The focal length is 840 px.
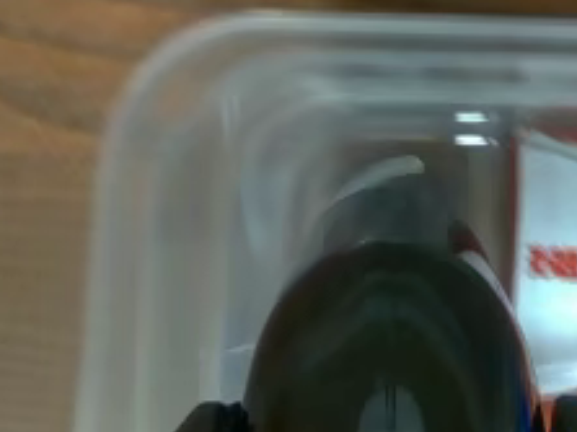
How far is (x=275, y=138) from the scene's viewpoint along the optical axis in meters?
0.20

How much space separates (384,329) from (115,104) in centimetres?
13.2

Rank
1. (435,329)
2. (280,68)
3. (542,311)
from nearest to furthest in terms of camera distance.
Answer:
(435,329)
(542,311)
(280,68)

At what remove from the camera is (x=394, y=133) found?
0.19 m

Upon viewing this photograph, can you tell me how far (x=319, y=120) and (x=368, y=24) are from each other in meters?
0.03

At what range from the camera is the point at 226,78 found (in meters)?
0.20

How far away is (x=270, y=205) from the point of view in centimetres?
20.1

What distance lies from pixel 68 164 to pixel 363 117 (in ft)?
0.23

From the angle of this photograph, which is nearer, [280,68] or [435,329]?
[435,329]

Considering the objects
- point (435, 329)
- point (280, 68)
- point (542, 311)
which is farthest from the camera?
point (280, 68)

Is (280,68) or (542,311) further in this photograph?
(280,68)

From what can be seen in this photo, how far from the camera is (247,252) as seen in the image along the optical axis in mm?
202

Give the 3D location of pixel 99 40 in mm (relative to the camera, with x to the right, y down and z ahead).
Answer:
(-45, -43, 205)

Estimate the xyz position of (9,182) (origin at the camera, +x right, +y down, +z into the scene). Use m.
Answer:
(-0.067, -0.009, 0.210)

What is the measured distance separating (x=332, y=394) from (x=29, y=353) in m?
0.14

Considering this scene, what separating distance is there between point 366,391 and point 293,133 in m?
0.12

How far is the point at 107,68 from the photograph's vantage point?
0.673ft

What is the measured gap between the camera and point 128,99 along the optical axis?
0.20 metres

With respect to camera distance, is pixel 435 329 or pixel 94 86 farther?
pixel 94 86

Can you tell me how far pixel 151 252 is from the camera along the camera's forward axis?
0.21 m

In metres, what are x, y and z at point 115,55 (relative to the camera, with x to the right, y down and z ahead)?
(-0.041, -0.039, 0.205)

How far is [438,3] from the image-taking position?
0.634 ft

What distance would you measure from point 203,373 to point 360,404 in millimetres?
127
